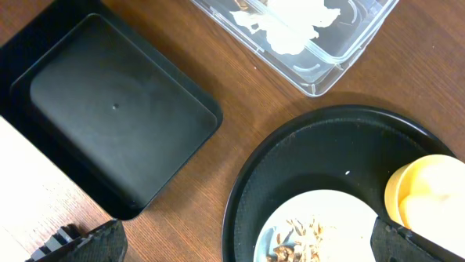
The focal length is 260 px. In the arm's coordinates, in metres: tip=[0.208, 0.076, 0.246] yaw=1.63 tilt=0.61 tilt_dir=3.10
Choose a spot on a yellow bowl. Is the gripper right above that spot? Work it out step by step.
Yellow bowl: at (437, 175)
Where the gripper would land: (236, 194)
Gap right in the picture: about 0.269 m
Gap up in the picture: about 0.028 m
Picture right, in the arm's axes = (cos(yaw), sin(yaw)) = (cos(1.63), sin(1.63)) = (-0.059, 0.998)
Picture up, in the arm's axes = (-sin(yaw), cos(yaw)) = (-0.998, -0.059)
Move = gap right * picture right + gap up * picture up = 0.269 * (-0.059, 0.998) + 0.028 * (-0.998, -0.059) = (-0.044, 0.267) m
New position = tip + move = (0.208, 0.076) + (-0.044, 0.267) = (0.164, 0.343) m
Length of the move = sqrt((-0.044)^2 + 0.267^2) = 0.271 m
Lined up (within 0.02 m)? 0.271 >= 0.02, so no
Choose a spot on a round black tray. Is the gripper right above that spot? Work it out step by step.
Round black tray: at (340, 148)
Where the gripper would land: (236, 194)
Gap right in the picture: about 0.147 m
Gap up in the picture: about 0.065 m
Picture right, in the arm's axes = (cos(yaw), sin(yaw)) = (cos(1.63), sin(1.63)) = (-0.059, 0.998)
Picture up, in the arm's axes = (-sin(yaw), cos(yaw)) = (-0.998, -0.059)
Move = gap right * picture right + gap up * picture up = 0.147 * (-0.059, 0.998) + 0.065 * (-0.998, -0.059) = (-0.074, 0.143) m
New position = tip + move = (0.208, 0.076) + (-0.074, 0.143) = (0.134, 0.219) m
Length of the move = sqrt((-0.074)^2 + 0.143^2) = 0.161 m
Lined up (within 0.02 m)? 0.161 >= 0.02, so no
